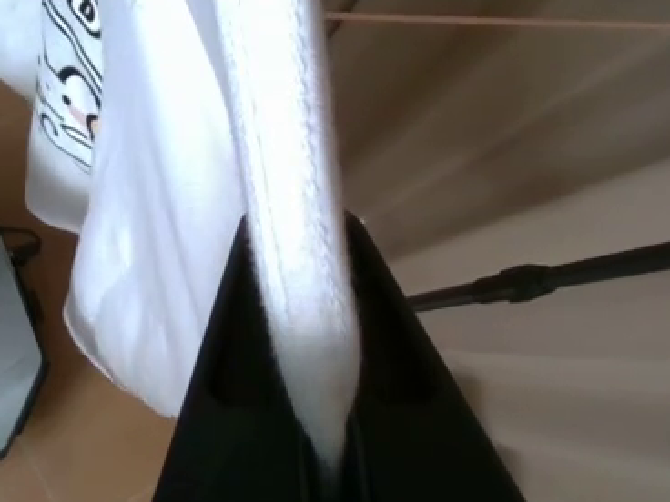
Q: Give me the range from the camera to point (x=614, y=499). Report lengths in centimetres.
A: 93.8 centimetres.
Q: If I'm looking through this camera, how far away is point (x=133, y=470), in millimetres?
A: 1155 millimetres.
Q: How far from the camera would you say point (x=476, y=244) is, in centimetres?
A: 96.0 centimetres.
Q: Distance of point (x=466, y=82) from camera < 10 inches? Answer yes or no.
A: No.
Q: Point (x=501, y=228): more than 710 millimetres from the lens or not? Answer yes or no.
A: Yes.
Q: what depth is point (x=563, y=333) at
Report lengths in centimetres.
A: 87.5 centimetres.
